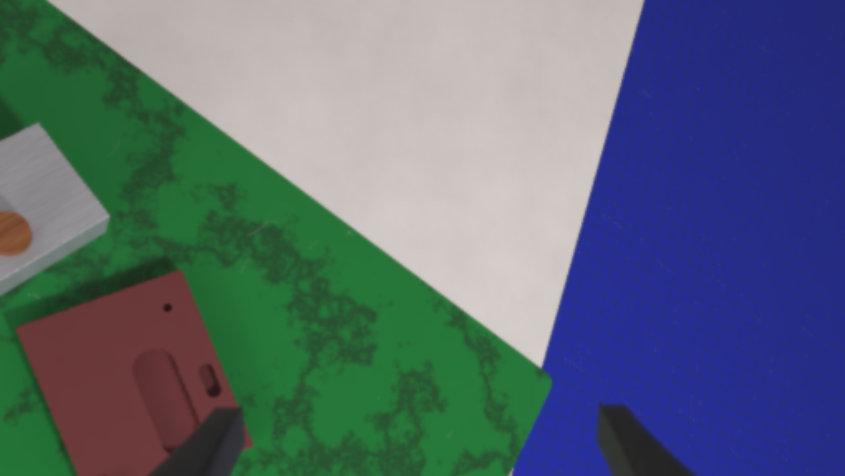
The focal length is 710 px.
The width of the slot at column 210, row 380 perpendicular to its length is 0.9 cm.
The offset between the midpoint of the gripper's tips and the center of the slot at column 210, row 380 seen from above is 1.5 cm.
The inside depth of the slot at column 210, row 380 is 0.7 cm.
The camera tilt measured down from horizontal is 63 degrees.
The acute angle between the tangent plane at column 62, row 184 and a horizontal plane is 0 degrees.
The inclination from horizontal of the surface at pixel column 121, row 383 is 0 degrees.
